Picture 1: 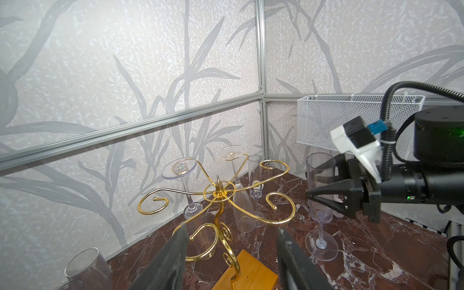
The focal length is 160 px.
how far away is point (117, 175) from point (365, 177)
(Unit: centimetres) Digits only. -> 68.0
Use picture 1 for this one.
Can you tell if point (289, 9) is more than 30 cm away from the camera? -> yes
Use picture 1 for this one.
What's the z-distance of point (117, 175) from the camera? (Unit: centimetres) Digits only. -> 56.1
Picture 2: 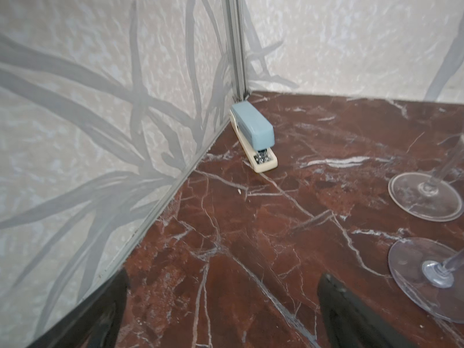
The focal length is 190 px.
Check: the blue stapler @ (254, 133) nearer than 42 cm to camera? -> yes
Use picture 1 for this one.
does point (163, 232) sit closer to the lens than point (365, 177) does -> no
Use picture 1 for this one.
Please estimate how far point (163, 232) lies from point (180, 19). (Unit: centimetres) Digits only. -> 74.8
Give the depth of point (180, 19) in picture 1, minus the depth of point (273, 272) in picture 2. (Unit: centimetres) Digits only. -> 36.9
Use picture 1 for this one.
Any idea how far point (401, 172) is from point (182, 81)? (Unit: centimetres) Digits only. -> 65.7
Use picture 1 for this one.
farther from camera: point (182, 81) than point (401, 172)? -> yes
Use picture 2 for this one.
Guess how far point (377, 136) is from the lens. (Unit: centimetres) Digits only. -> 33.2
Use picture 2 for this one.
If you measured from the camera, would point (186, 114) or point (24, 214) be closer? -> point (24, 214)
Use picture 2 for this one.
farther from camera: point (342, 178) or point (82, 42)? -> point (342, 178)
